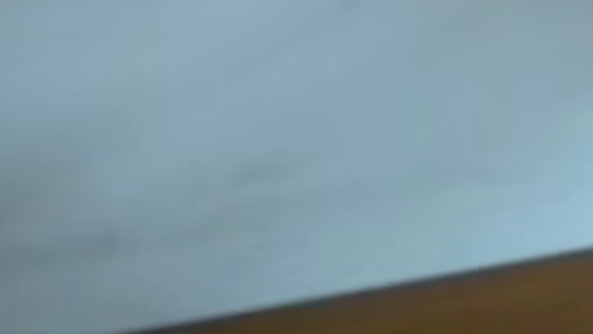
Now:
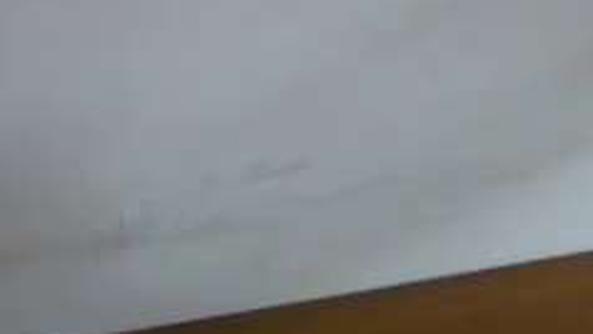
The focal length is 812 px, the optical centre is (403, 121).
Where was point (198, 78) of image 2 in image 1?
[185, 79]
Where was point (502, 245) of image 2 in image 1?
[490, 245]
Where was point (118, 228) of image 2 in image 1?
[105, 230]
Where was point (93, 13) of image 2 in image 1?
[79, 14]
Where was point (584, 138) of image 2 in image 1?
[571, 137]
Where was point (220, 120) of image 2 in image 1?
[208, 121]
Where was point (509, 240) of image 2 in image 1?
[498, 240]
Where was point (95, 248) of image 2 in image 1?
[83, 250]
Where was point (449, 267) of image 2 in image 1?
[438, 268]
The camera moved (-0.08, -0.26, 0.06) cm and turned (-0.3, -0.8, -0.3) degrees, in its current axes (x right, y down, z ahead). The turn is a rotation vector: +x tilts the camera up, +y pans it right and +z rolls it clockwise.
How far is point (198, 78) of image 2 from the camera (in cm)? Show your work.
In image 1: (185, 79)
Lens distortion: small
With the camera's turn undone = (185, 79) rotated by (0.3, 0.8, 0.3) degrees = (197, 74)
Parallax in y = 74 - 78 = -4 px, too small to triangulate
Depth by eye ≈ 44.6 cm
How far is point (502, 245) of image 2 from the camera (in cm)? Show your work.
In image 1: (490, 245)
Lens distortion: small
With the camera's turn undone = (490, 245) rotated by (0.3, 0.8, 0.3) degrees = (501, 241)
Parallax in y = 241 - 245 = -4 px, too small to triangulate
Depth by eye ≈ 61.5 cm
